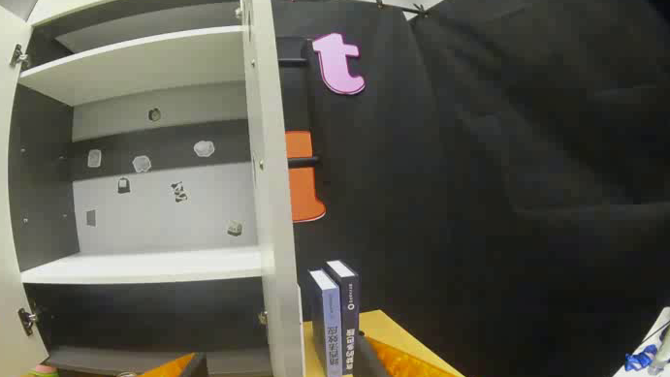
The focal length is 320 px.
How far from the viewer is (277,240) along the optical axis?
0.676ft

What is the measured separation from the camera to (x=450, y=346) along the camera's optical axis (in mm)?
1006

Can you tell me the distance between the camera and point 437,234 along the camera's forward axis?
1034mm

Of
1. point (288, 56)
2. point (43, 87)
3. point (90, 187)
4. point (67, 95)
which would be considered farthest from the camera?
point (288, 56)

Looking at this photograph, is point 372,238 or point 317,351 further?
point 372,238

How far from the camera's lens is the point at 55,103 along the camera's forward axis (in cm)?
49.0

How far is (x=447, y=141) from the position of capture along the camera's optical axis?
41.55 inches

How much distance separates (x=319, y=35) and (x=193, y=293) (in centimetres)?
101.1

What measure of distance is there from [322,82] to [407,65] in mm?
350

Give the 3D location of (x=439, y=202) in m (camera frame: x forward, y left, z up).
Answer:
(1.040, -0.368, -0.046)

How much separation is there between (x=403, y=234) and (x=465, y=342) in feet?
1.790

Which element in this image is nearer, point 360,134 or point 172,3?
point 172,3

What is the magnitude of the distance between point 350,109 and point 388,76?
22.1 cm

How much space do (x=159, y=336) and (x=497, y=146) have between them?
1128 millimetres

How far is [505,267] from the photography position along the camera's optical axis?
0.888 meters

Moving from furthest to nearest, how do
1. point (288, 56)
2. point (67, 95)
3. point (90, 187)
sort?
1. point (288, 56)
2. point (90, 187)
3. point (67, 95)

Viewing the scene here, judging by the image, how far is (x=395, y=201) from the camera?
996mm

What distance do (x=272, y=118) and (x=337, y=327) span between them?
531 mm

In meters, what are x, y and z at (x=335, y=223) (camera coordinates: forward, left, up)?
(0.939, -0.001, -0.120)

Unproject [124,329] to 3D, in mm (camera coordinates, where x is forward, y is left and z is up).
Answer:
(522, 475, -370)

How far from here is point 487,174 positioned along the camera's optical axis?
95.1cm

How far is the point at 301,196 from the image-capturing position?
2.994ft

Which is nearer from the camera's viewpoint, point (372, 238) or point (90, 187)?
point (90, 187)
